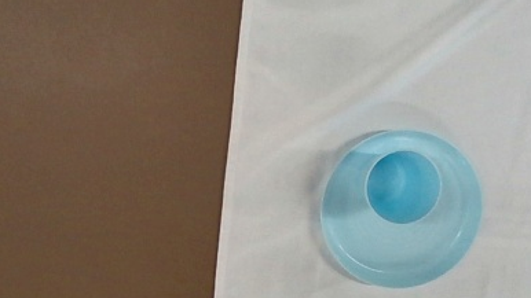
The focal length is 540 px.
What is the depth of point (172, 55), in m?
0.59
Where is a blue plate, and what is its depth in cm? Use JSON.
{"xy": [402, 206], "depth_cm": 59.4}
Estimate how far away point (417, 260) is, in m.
0.62
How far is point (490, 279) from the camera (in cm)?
63.0
